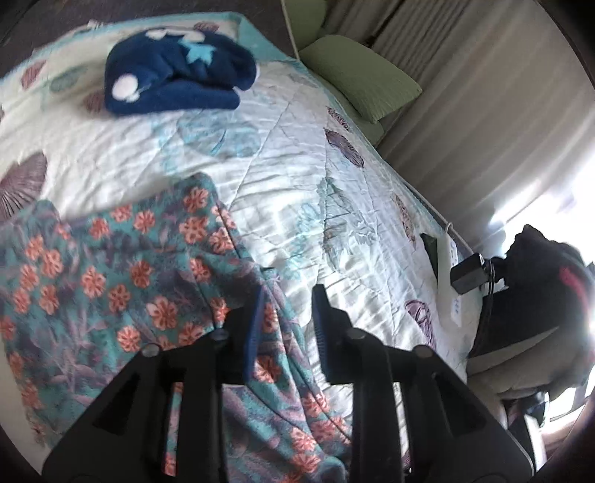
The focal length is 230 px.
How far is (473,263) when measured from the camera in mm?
282

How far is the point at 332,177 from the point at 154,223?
9.25 inches

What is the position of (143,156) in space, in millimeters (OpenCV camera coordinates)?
(-143, -79, 184)

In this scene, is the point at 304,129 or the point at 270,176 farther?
the point at 304,129

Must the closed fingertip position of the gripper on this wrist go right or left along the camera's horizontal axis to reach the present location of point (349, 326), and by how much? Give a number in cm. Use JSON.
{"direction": "right", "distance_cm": 2.5}

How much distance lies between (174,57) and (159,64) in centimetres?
1.9

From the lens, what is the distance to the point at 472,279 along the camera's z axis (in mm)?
281

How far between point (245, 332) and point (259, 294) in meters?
0.03

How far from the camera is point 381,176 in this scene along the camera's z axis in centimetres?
47.1

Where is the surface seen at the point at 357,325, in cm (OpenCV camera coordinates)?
(5.7, 7.5, 17.4)

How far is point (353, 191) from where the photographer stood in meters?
0.31

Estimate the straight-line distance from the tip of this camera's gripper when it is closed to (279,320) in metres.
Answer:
0.02

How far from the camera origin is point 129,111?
7.35 inches

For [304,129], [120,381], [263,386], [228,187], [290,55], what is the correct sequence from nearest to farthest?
[120,381], [263,386], [228,187], [304,129], [290,55]

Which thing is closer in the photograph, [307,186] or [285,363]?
[285,363]

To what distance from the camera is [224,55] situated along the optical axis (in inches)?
8.00

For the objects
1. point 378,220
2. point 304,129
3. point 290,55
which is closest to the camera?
point 378,220

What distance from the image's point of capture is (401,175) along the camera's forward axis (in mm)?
1063

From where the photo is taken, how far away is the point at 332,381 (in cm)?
6.8

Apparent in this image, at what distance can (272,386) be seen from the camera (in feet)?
0.34

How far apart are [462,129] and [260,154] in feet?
3.32

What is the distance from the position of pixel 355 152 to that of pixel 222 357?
481 millimetres

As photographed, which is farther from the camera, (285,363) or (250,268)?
(250,268)

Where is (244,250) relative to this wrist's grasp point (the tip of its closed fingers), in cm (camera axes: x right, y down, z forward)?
(-2.9, -2.5, 2.0)

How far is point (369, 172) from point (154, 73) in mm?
411

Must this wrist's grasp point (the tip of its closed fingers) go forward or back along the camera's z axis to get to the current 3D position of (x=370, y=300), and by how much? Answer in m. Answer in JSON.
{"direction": "forward", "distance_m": 0.065}

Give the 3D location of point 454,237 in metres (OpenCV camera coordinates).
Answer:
(0.442, 0.005, 0.492)
